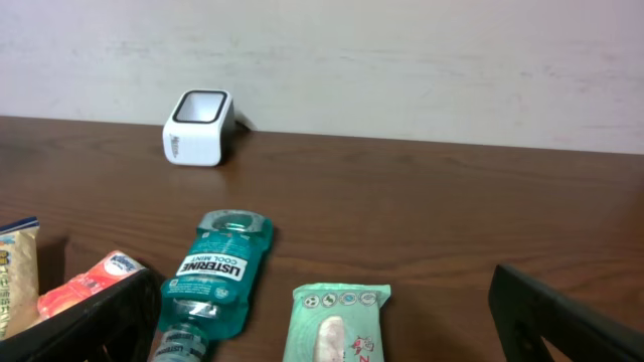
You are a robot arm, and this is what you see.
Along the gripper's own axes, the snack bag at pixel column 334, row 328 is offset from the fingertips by 1cm right, 12cm down and 10cm forward.
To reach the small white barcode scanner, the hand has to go left.
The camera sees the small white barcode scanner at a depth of 48cm.
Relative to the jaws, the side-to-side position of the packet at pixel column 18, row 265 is 25cm left.
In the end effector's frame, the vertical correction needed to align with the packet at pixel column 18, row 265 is 11cm down.
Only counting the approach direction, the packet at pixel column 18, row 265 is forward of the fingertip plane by 14cm.
